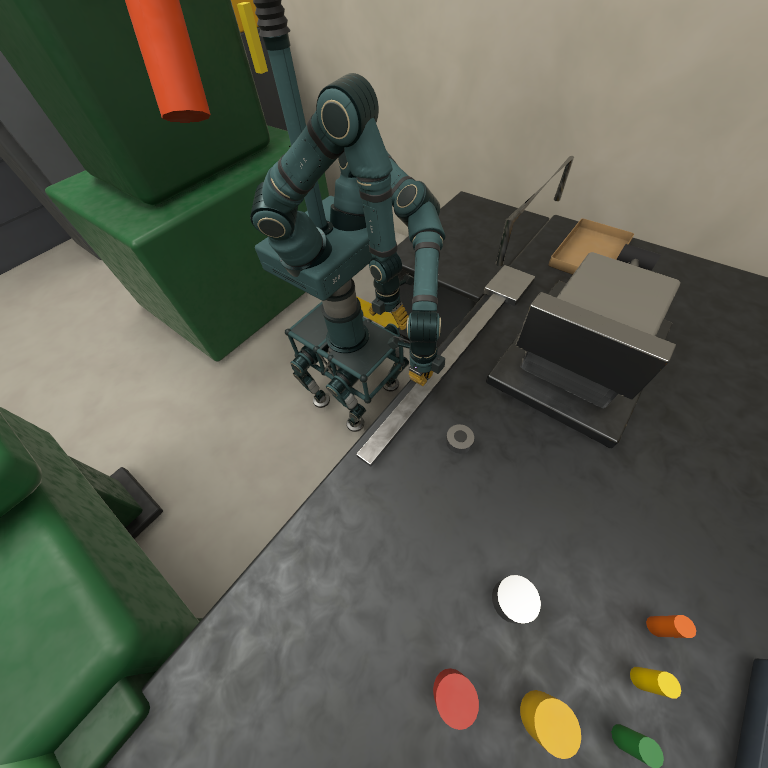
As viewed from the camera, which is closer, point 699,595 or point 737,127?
point 699,595

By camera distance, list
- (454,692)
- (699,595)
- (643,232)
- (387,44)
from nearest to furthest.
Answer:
(454,692)
(699,595)
(643,232)
(387,44)

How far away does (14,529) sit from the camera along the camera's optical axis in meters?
0.803

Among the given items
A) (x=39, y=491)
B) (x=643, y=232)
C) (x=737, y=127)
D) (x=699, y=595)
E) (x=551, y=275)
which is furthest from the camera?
(x=643, y=232)

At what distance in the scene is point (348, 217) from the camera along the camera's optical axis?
1.148 metres

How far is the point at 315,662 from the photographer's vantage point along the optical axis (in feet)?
2.281

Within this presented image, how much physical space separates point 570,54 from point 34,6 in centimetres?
199.5

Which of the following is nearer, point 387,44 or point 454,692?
point 454,692

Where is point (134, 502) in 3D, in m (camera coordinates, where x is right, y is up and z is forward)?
(-1.179, -0.560, 1.668)

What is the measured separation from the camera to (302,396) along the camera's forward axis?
2.047 metres

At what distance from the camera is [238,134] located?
1.800m

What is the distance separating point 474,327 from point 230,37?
1.735 m

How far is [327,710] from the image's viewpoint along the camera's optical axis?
0.654 metres

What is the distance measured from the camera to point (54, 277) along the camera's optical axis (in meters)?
2.862

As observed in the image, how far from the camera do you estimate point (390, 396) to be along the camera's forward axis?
200.8 centimetres

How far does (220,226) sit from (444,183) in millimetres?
1449

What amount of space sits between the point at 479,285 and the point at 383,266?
0.775 meters

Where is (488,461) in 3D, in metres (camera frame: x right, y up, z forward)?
(0.268, -0.199, 0.905)

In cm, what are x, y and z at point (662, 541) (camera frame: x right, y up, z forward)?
(61.2, -34.6, 77.6)

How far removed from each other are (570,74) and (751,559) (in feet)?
6.427

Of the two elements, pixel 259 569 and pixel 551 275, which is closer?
pixel 259 569

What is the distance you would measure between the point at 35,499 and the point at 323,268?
0.940 m

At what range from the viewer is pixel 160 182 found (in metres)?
1.631
